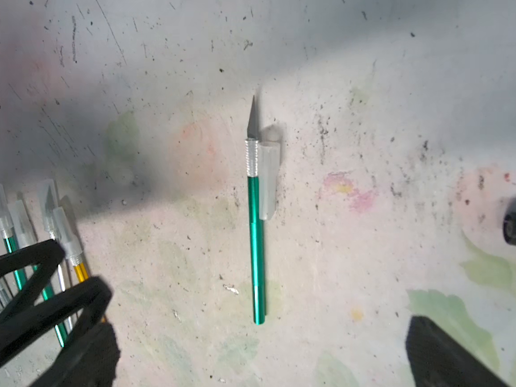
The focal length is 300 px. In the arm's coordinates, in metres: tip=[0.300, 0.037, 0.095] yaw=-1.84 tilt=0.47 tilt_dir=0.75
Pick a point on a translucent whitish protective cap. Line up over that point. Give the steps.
Translucent whitish protective cap: pixel (270, 147)
Going straight down, the gripper lands at: (316, 222)
Error right in the image: about -0.027 m
Error up in the image: about 0.039 m
Image right, in the arm's axes = (cos(yaw), sin(yaw)) = (cos(-1.84), sin(-1.84)) = (-0.266, -0.964)
Image up, in the arm's axes = (-sin(yaw), cos(yaw)) = (0.964, -0.266)
Move = error right * image right + error up * image up = -0.027 * (-0.266, -0.964) + 0.039 * (0.964, -0.266) = (0.045, 0.016) m
Goal = tip + move = (0.300, 0.037) + (0.045, 0.016) = (0.345, 0.053) m
Distance to move = sqrt(0.045^2 + 0.016^2) = 0.048 m
Lined up before moving (within 0.02 m)? 0.048 >= 0.02, so no
